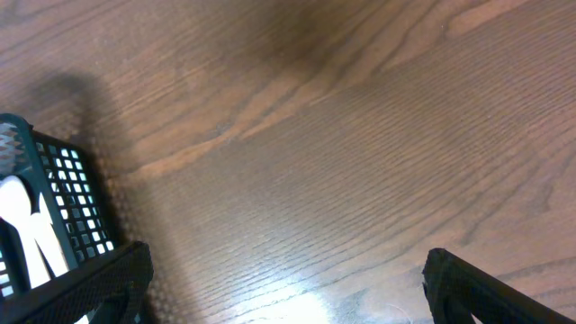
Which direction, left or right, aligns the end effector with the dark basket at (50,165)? Hmm, left.
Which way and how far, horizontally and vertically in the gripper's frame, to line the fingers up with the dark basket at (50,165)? It's 20.2 cm left and 3.5 cm down.
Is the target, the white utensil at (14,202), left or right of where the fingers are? Left, that's it.
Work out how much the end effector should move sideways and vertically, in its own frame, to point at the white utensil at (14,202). Move 28.2 cm left and 9.2 cm down.
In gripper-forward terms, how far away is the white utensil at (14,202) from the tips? About 18.1 cm.
